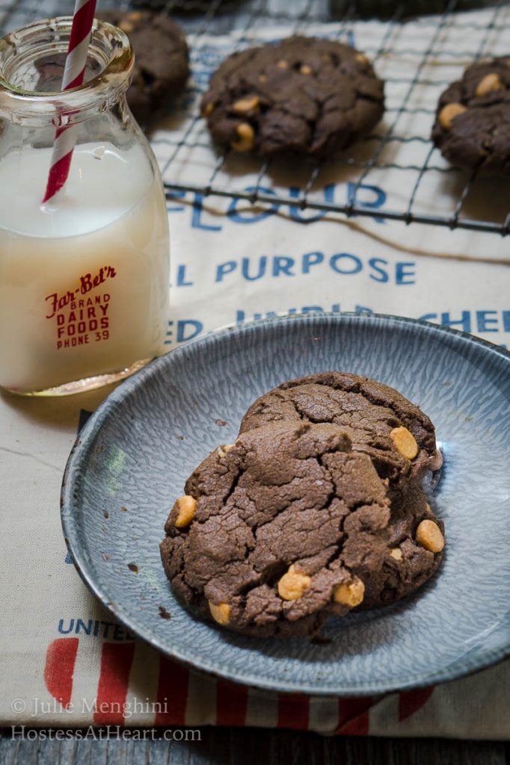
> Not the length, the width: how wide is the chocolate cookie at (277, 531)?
6.7 cm
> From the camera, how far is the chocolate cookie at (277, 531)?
38.5 cm
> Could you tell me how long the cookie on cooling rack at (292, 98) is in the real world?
7.7 cm
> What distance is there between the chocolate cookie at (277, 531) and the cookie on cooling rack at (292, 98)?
23.9 cm
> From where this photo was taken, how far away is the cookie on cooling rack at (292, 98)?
56.2 cm
